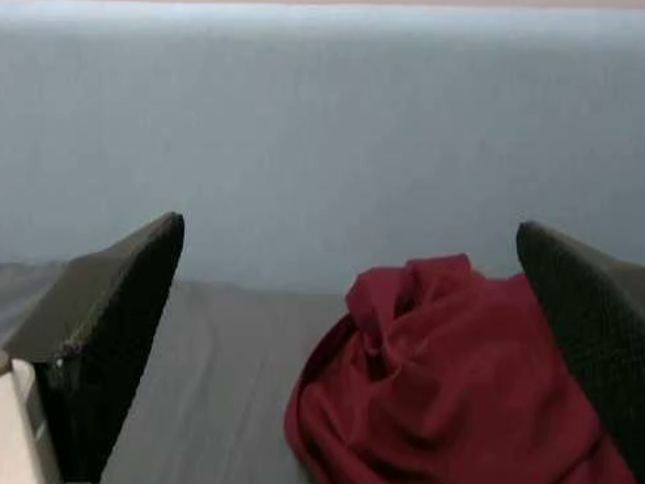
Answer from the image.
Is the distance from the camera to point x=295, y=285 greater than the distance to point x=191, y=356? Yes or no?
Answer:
Yes
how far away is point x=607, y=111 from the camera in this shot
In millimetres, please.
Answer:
By my estimate, point x=607, y=111 is 678 millimeters from the camera.
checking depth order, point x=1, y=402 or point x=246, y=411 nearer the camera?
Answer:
In the comparison between point x=1, y=402 and point x=246, y=411, the closer to the camera is point x=1, y=402.
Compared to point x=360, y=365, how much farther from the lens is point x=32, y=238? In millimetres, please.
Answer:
The distance from the camera to point x=32, y=238 minus the distance to point x=360, y=365 comes out to 330 millimeters.
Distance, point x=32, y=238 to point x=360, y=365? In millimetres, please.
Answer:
A straight line from point x=32, y=238 to point x=360, y=365 would be 706 millimeters long.
